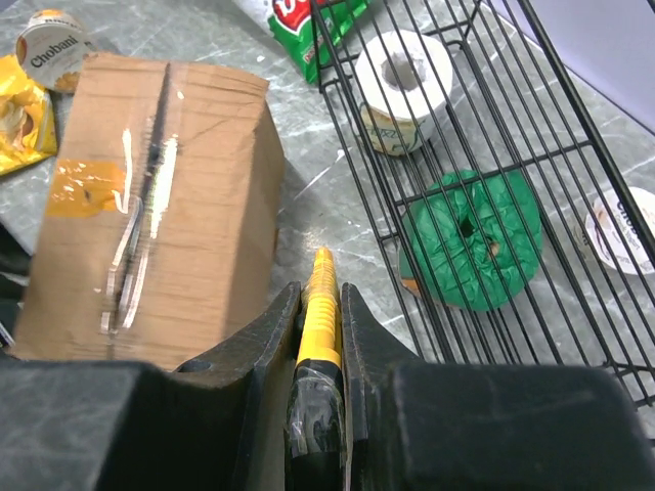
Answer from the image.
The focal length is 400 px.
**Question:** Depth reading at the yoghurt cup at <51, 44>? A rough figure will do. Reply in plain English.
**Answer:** 48 cm, roughly.

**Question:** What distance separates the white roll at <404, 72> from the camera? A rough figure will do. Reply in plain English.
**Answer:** Depth: 41 cm.

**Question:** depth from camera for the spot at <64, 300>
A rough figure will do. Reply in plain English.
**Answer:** It's roughly 29 cm from the lens.

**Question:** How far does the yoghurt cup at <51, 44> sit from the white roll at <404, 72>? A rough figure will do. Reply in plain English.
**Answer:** roughly 43 cm

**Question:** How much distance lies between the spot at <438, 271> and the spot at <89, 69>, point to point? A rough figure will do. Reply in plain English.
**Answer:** The distance is about 34 cm.

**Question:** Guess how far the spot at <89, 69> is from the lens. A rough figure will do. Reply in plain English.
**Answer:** 34 cm, roughly.

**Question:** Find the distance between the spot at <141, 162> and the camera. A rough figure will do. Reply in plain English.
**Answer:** Approximately 32 cm.

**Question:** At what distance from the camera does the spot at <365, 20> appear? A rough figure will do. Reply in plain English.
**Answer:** Roughly 54 cm from the viewpoint.

